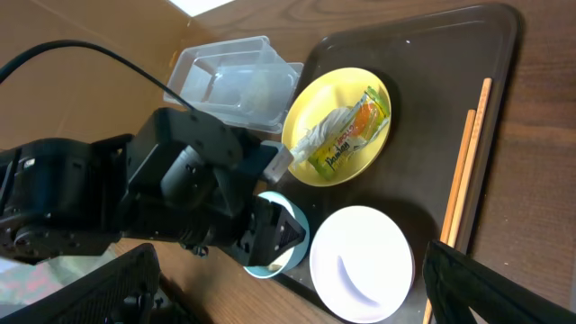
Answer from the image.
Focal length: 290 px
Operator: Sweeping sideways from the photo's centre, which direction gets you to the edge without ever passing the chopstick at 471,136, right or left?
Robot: left
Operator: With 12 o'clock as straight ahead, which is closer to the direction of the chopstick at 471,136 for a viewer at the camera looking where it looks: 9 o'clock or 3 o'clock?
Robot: 3 o'clock
